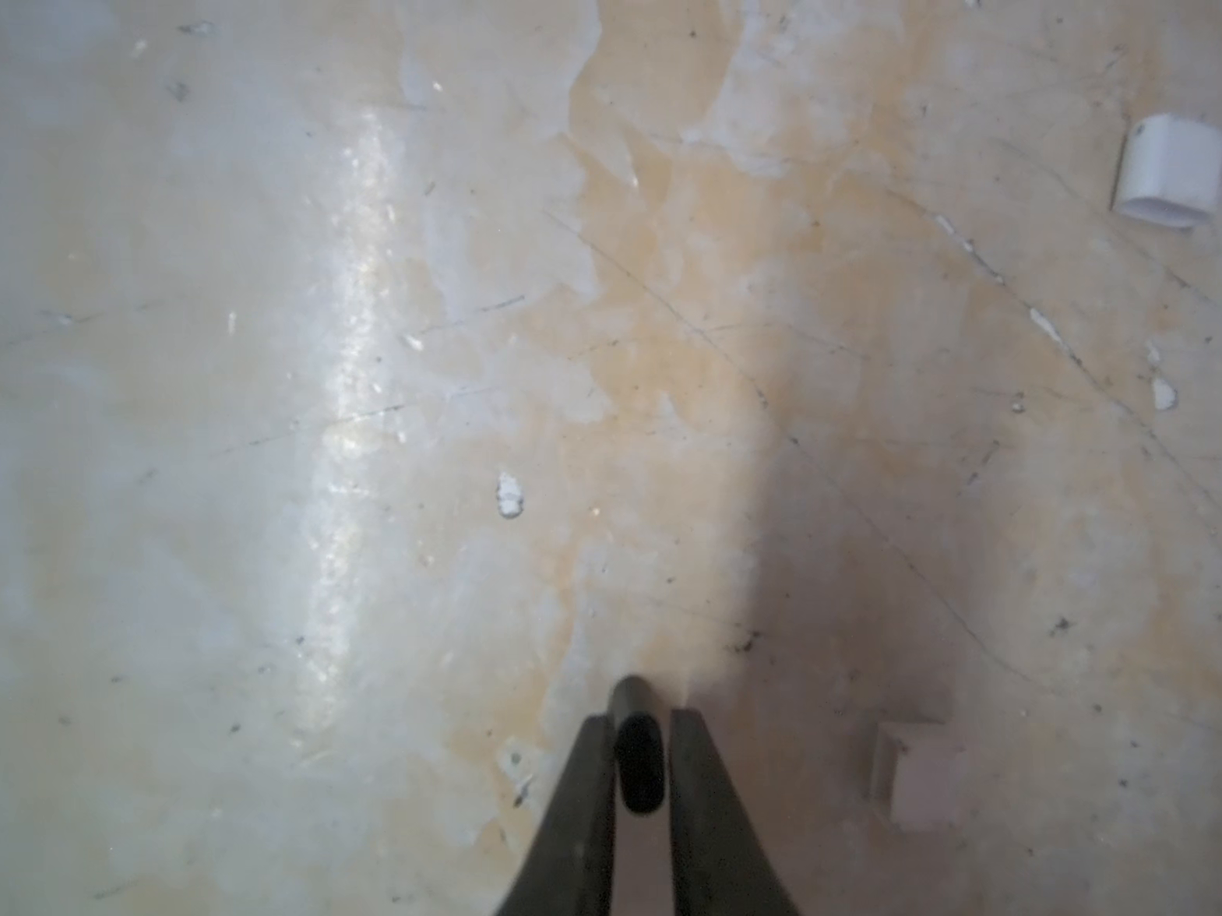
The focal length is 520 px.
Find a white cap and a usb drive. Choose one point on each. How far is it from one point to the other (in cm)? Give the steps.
White cap: at (1171, 171), depth ≈ 10.6 cm
Usb drive: at (636, 759), depth ≈ 9.1 cm
Difference across the image ≈ 15.0 cm
Depth difference = 10.6 - 9.1 = 1.5 cm
Total distance = √(difference across the image² + depth difference²) = √(15.0² + 1.5²) = 15.1 cm
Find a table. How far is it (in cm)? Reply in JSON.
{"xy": [209, 403], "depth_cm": 9.4}
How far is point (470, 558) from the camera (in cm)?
10.1
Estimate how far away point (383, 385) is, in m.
0.097
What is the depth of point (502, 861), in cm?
10.6
